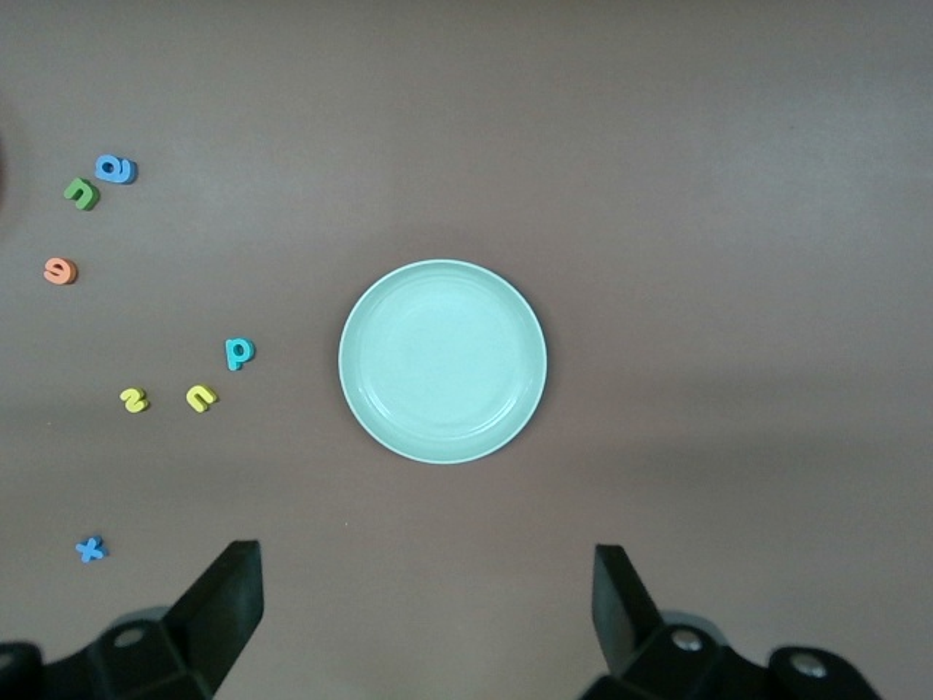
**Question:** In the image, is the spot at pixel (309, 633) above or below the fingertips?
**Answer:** Below.

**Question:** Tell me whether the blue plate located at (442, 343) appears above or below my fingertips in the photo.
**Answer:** Above.

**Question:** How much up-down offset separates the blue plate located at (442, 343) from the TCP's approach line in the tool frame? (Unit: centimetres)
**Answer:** up by 2.3

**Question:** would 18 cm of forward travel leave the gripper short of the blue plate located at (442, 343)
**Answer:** Yes.

